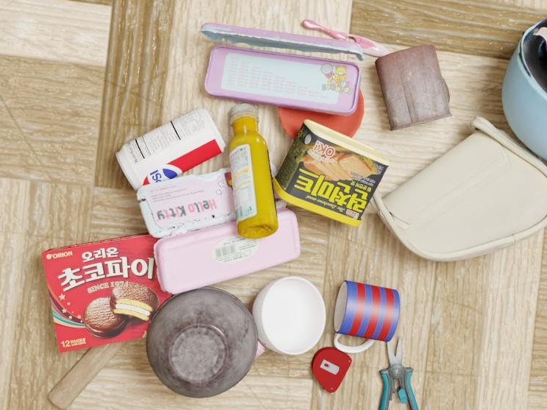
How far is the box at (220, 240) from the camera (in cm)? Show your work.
Opposite edges: (154, 256), (297, 219)
Physical size ≈ 19.7 cm
Apparent size = sqrt((297 - 154)^2 + (256 - 219)^2) = 148 px
Focal length ≈ 680 px
Distance = focal length * physical size / apparent size = 680 * 19.7 / 148 = 90.5 cm
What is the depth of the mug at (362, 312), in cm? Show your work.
Opposite edges: (355, 281), (355, 352)
Physical size ≈ 10.2 cm
Apparent size = 352 - 281 = 71 px
Distance = focal length * physical size / apparent size = 680 * 10.2 / 71 = 97.7 cm
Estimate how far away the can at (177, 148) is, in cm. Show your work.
Opposite edges: (123, 174), (216, 127)
Physical size ≈ 14.1 cm
Apparent size = sqrt((216 - 123)^2 + (174 - 127)^2) = 104 px
Distance = focal length * physical size / apparent size = 680 * 14.1 / 104 = 92.2 cm
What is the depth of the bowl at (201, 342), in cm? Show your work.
Opposite edges: (145, 343), (257, 342)
Physical size ≈ 14.2 cm
Apparent size = sqrt((257 - 145)^2 + (343 - 342)^2) = 112 px
Distance = focal length * physical size / apparent size = 680 * 14.2 / 112 = 86.2 cm
